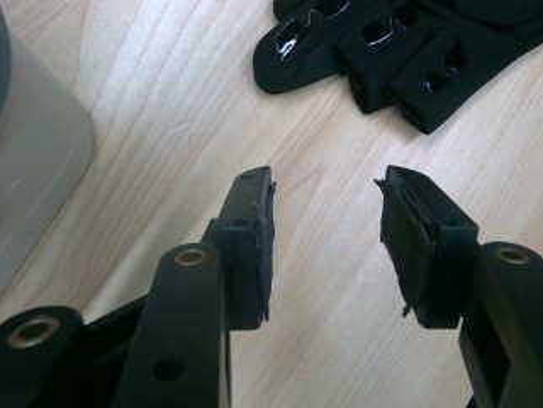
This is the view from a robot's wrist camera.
- In this image, is the spot at pixel column 262, row 160 over 20 cm away from the camera? (Y/N)
- N
- How far does the spot at pixel column 489, row 119 lie from the point of view of this shot? Tell me briefly.
- 18.1 cm, roughly.
- How long would a straight line from the spot at pixel column 238, row 73 to the spot at pixel column 102, row 167 be? Tell me briefly.
- Approximately 7.4 cm.
- Calculate the distance from the spot at pixel column 370, row 48 to the spot at pixel column 27, row 252. Tell me briefly.
- Around 17.2 cm, point to point.
- Give me the depth of the spot at pixel column 535, row 33. Answer in a sentence.
- It's 18.0 cm away.
- How far away does the spot at pixel column 27, row 252 sit from the point where this was shot? Tell me briefly.
- Somewhere near 16.0 cm.
- What's the depth to the spot at pixel column 238, row 73? Tell me briefly.
- About 17.5 cm.
- Say whether the spot at pixel column 370, row 48 is located less than 33 cm from the camera that shot this. (Y/N)
- Y
